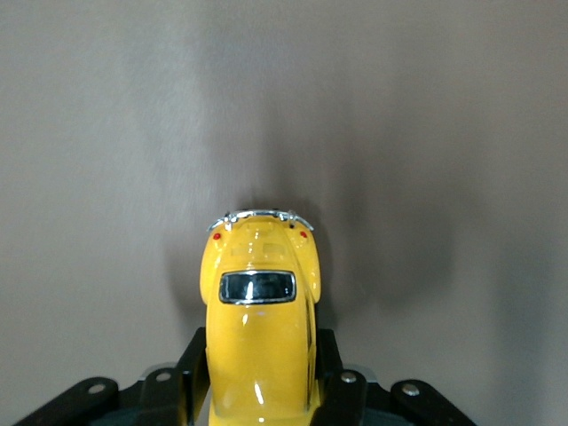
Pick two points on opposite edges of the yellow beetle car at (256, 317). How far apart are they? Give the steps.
Real span ≈ 4.0 cm
Edge pixels: (207, 317), (314, 317)
Apparent span = 314 − 207 = 107 px
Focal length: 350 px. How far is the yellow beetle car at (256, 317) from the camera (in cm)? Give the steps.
Distance = focal length × real span / apparent span = 350 × 4.0 / 107 = 13.1 cm
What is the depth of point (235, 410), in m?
0.120
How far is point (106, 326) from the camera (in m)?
0.157
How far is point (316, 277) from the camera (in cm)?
13.6
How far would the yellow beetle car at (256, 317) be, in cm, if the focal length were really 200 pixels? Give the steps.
Distance = focal length × real span / apparent span = 200 × 4.0 / 107 = 7.5 cm
